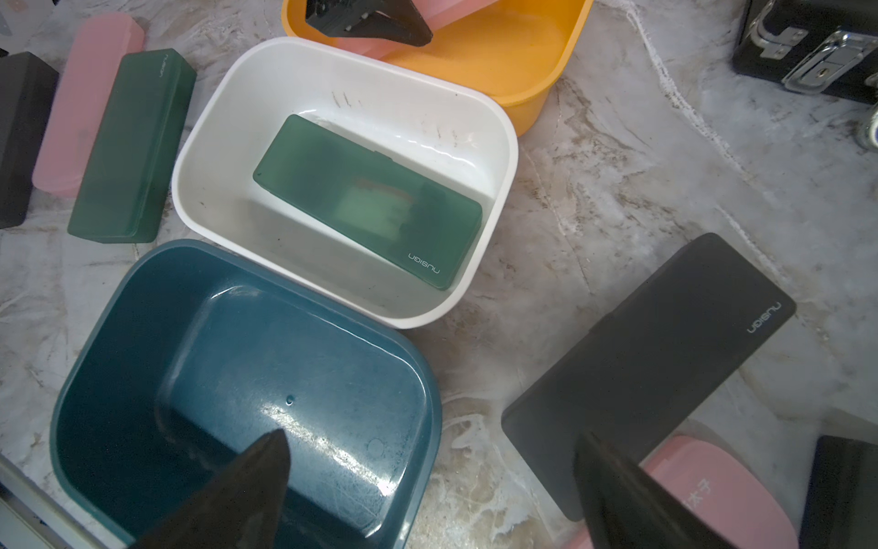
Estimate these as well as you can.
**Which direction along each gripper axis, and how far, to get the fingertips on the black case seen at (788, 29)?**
Right 25.4 cm; up 13.5 cm; forward 21.0 cm.

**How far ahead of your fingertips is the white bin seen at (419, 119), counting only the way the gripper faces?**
Roughly 22.0 cm.

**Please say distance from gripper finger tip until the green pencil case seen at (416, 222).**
Roughly 17.1 cm.

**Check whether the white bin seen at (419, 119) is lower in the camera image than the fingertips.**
No.

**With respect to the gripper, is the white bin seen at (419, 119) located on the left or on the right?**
Left.

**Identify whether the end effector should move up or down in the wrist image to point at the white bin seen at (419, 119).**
Up.

